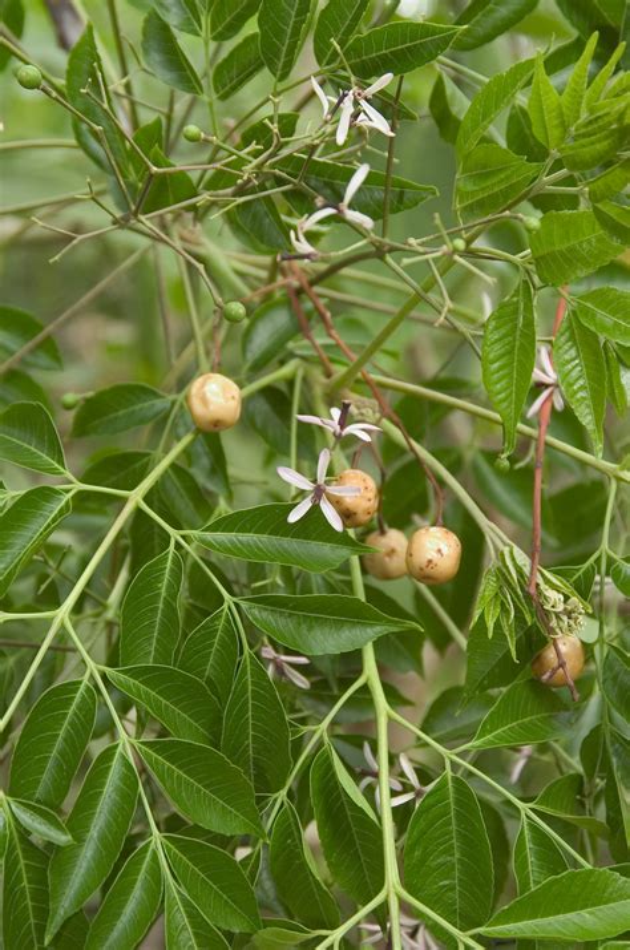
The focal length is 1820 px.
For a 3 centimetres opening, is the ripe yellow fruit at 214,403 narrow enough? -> Yes
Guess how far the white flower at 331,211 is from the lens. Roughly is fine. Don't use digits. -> Forty-three centimetres
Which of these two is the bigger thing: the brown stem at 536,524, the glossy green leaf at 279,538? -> The brown stem
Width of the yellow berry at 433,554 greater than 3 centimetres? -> No
